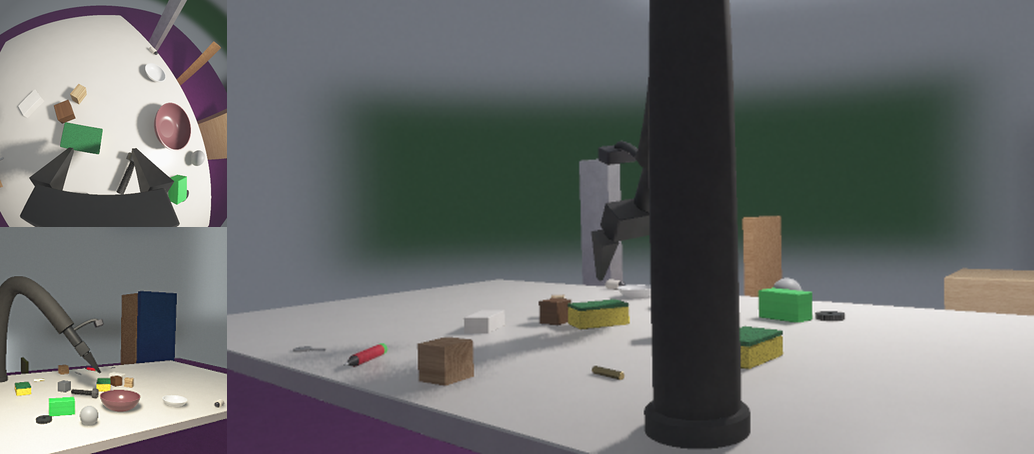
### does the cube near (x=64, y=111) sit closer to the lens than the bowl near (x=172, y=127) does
Yes

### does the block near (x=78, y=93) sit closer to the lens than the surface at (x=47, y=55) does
Yes

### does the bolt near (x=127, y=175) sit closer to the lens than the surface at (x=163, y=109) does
Yes

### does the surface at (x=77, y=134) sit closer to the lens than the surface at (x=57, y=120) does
Yes

